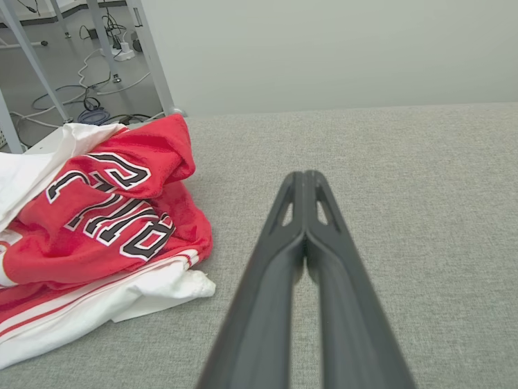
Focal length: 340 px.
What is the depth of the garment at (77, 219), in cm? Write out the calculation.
Actual span: about 13.1 cm
Endpoints: (54, 152), (112, 319)
Apparent span = sqrt((112 - 54)^2 + (319 - 152)^2) = 177 px
Distance = focal length * actual span / apparent span = 340 * 13.1 / 177 = 25.2 cm
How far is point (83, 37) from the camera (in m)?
2.150
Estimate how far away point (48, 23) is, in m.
2.403
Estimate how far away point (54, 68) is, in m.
1.757
